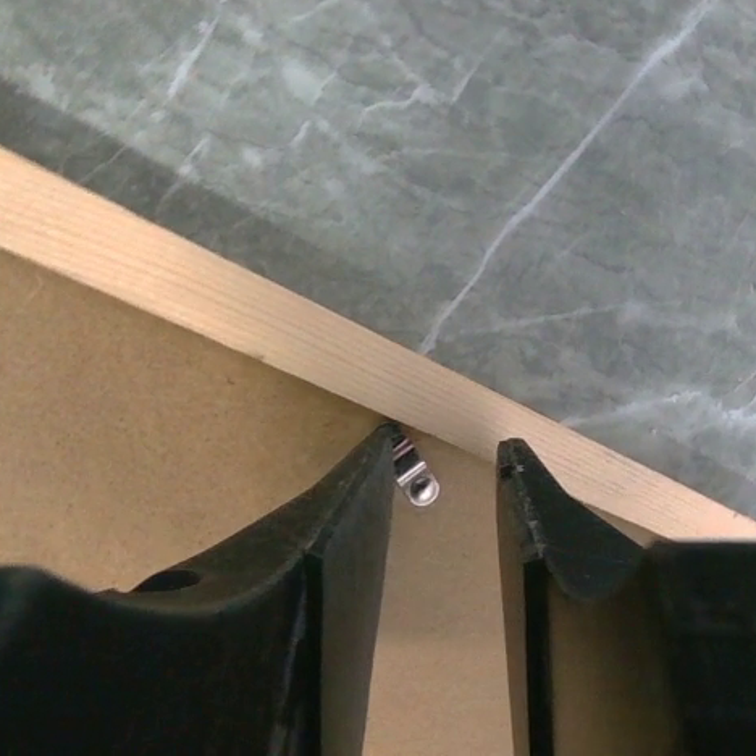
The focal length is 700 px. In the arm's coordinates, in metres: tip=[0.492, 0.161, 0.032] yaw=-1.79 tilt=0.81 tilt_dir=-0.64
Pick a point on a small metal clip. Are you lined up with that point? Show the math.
Small metal clip: pixel (415, 477)
Where the gripper would land if lowered vertically: (421, 436)
Offset right in the picture ~ -0.002 m
Offset up in the picture ~ -0.010 m
Picture right, in the arm's axes = (cos(yaw), sin(yaw)) = (cos(-1.79), sin(-1.79)) = (-0.217, -0.976)
Picture up, in the arm's axes = (-sin(yaw), cos(yaw)) = (0.976, -0.217)
Move = offset right * picture right + offset up * picture up = -0.002 * (-0.217, -0.976) + (-0.010) * (0.976, -0.217) = (-0.009, 0.004) m
Goal = tip + move = (0.492, 0.161) + (-0.009, 0.004) = (0.483, 0.165) m
Distance to move = sqrt((-0.009)**2 + 0.004**2) = 0.010 m
Lined up (within 0.02 m)? 0.010 < 0.02, so yes
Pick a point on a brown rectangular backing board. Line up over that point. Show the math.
Brown rectangular backing board: pixel (15, 425)
Where the gripper would land if lowered vertically: (421, 436)
Offset right in the picture ~ -0.081 m
Offset up in the picture ~ 0.010 m
Picture right, in the arm's axes = (cos(yaw), sin(yaw)) = (cos(-1.79), sin(-1.79)) = (-0.217, -0.976)
Picture up, in the arm's axes = (-sin(yaw), cos(yaw)) = (0.976, -0.217)
Move = offset right * picture right + offset up * picture up = -0.081 * (-0.217, -0.976) + 0.010 * (0.976, -0.217) = (0.027, 0.077) m
Goal = tip + move = (0.492, 0.161) + (0.027, 0.077) = (0.519, 0.238) m
Distance to move = sqrt(0.027**2 + 0.077**2) = 0.082 m
Lined up before moving (within 0.02 m)? 0.082 >= 0.02, so no
